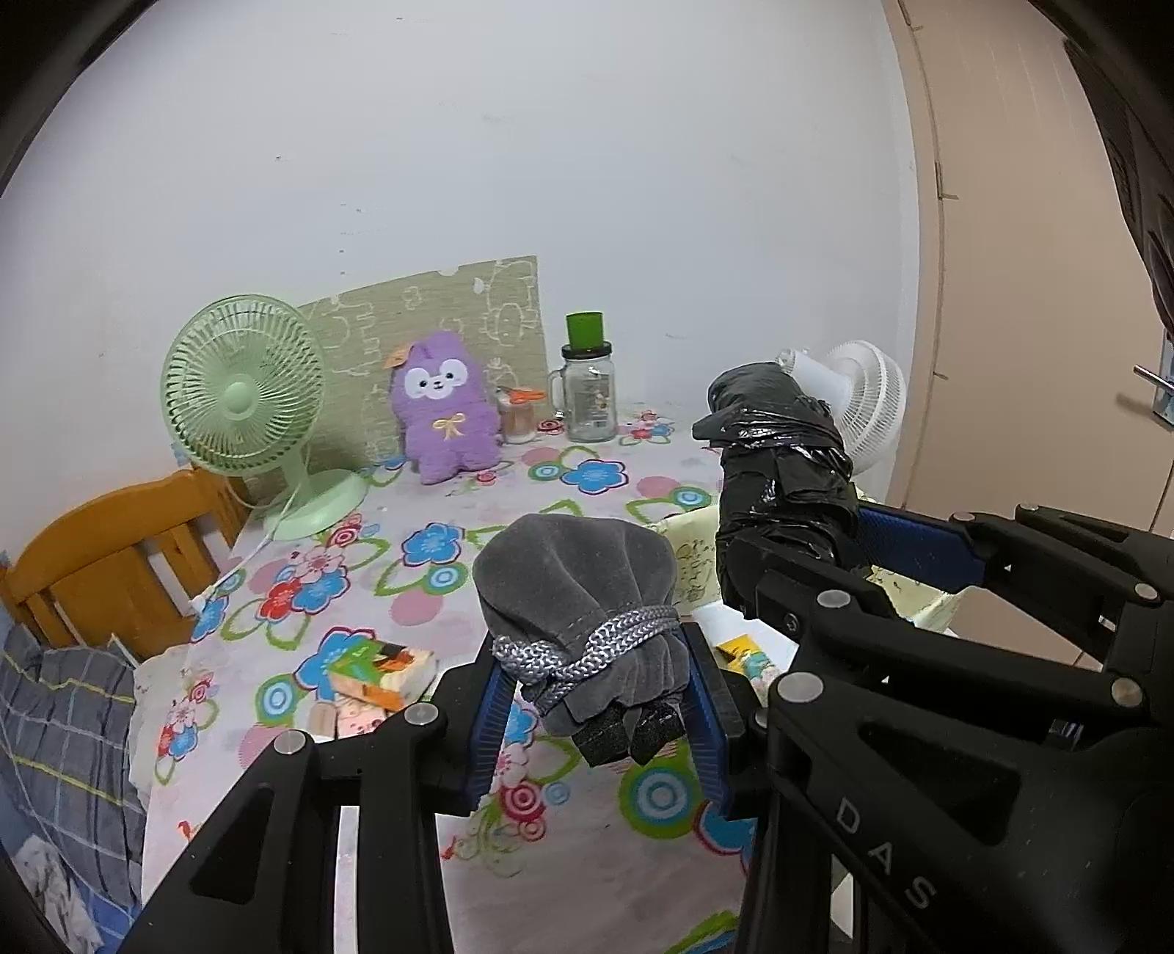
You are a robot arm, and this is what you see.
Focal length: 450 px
1. If the dark grey drawstring pouch were put where the purple plush toy is and the purple plush toy where the dark grey drawstring pouch is, would the purple plush toy be moving away from the camera?
no
2. If only a small saucer is free to put one down on, which would fit on it more easily, the dark grey drawstring pouch or the purple plush toy?
the dark grey drawstring pouch
3. Would making a life-size cutout of the dark grey drawstring pouch as large as the purple plush toy really is require scaling it up?
yes
4. If this were one lens of a stereo pair, which would show the larger disparity between left and right images: the dark grey drawstring pouch or the purple plush toy?
the dark grey drawstring pouch
